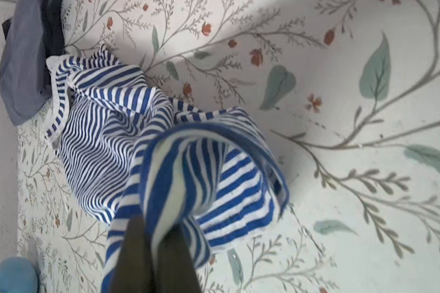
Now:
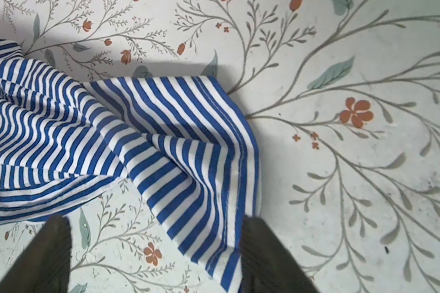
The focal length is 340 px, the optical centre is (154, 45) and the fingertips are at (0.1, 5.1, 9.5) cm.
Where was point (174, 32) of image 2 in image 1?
[316, 18]
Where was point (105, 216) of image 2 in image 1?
[257, 248]
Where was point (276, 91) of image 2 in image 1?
out of view
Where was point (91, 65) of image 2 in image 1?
[217, 72]
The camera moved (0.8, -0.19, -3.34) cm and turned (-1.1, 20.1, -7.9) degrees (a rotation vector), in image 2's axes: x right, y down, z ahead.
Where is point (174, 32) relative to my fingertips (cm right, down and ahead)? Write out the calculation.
Same point in image 1: (316, 18)
Lens distortion: small
Without the rotation = (316, 18) rotated by (1.1, -20.1, 7.9) degrees = (189, 27)
Shift in x = 189 - 174 = 15 px
Pixels from centre = 189 - 154 = 35 px
Depth = (focal length * move right - pixels from centre * move ahead) / shift = (340 * 0.8 - 35 * (-3.34)) / 15 = (272 - (-116.9)) / 15 = 388.9 / 15 = 25.9 cm
Right of the camera = (x - centre x) * depth / focal length = (174 - 154) * 25.9 / 340 = 1.5 cm
Down from the camera = (y - centre y) * depth / focal length = (32 - 45) * 25.9 / 340 = -1.0 cm
Offset = (right, down, depth) - fingertips = (1.5, -1.0, 25.9) - (0.1, 5.1, 9.5) = (1.4, -6.1, 16.4) cm
Would closing now pinch that exact spot? no
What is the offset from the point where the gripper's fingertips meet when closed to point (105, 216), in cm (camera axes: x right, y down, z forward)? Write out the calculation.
Same point in image 1: (257, 248)
Lens distortion: small
Without the rotation = (257, 248) rotated by (1.1, -20.1, 7.9) degrees = (108, 237)
Shift in y = 237 - 216 = 21 px
Pixels from centre = 237 - 45 = 192 px
Depth = (focal length * move down - pixels from centre * move ahead) / shift = (340 * (-0.19) - 192 * (-3.34)) / 21 = (-64.6 - (-641.28)) / 21 = 576.68 / 21 = 27.5 cm
Right of the camera: about -4.0 cm
Down from the camera: about 12.9 cm
Offset = (right, down, depth) - fingertips = (-4.0, 12.9, 27.5) - (0.1, 5.1, 9.5) = (-4.1, 7.8, 18.0) cm
Would closing now pinch that exact spot? no
